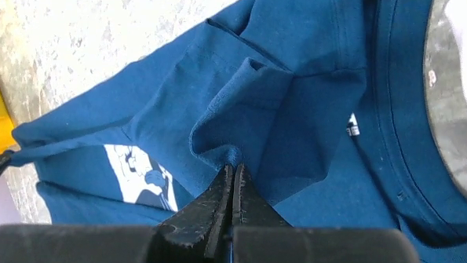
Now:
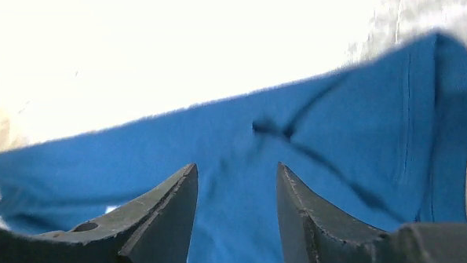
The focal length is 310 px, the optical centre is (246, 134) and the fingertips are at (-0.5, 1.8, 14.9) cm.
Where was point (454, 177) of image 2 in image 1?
[411, 81]
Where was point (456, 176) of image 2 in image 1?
[413, 79]
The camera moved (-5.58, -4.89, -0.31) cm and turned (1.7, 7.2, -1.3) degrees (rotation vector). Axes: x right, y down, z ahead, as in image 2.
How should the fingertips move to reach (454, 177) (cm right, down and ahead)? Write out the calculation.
Same point in image 1: (411, 81)
Lens distortion: small
With the camera's turn undone = (411, 81) rotated by (-1.7, -7.2, 1.3) degrees = (364, 96)
Parallax in x = 364 - 454 = -90 px
Pixels from centre = 364 - 246 = 118 px
Depth = (focal length × move right - pixels from centre × move ahead) / parallax = (310 × (-5.58) - 118 × (-0.31)) / (-90) = (-1729.8 - (-36.58)) / (-90) = -1693.22 / (-90) = 18.8 cm
Right of the camera ≈ 12.8 cm
Down from the camera ≈ 2.7 cm
Offset = (right, down, depth) - fingertips = (12.8, 2.7, 18.8) - (-0.5, 1.8, 14.9) = (13.3, 0.9, 3.9) cm
Between the fingers? no
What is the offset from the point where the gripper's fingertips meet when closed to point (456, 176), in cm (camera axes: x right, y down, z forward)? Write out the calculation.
Same point in image 1: (413, 79)
Lens distortion: small
With the camera's turn undone = (413, 79) rotated by (-1.7, -7.2, 1.3) degrees = (366, 94)
Parallax in x = 366 - 456 = -90 px
Pixels from centre = 366 - 246 = 120 px
Depth = (focal length × move right - pixels from centre × move ahead) / parallax = (310 × (-5.58) - 120 × (-0.31)) / (-90) = (-1729.8 - (-37.2)) / (-90) = -1692.6 / (-90) = 18.8 cm
Right of the camera ≈ 12.9 cm
Down from the camera ≈ 2.6 cm
Offset = (right, down, depth) - fingertips = (12.9, 2.6, 18.8) - (-0.5, 1.8, 14.9) = (13.4, 0.8, 3.9) cm
Between the fingers? no
